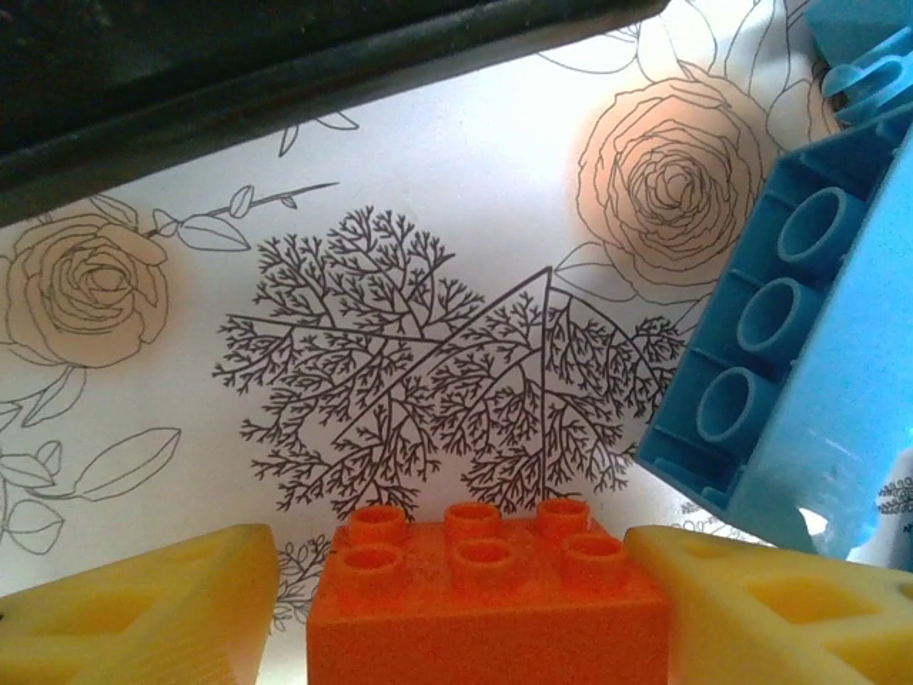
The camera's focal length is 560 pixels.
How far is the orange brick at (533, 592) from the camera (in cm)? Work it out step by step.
Real size ≈ 4.6 cm
Opposite edges: (317, 592), (656, 592)
Size in pixels = 656 - 317 = 339 px
Distance = focal length × real size / size in pixels = 560 × 4.6 / 339 = 7.6 cm
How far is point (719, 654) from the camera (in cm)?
6.4
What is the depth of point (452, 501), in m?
0.10
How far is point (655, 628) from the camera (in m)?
0.07
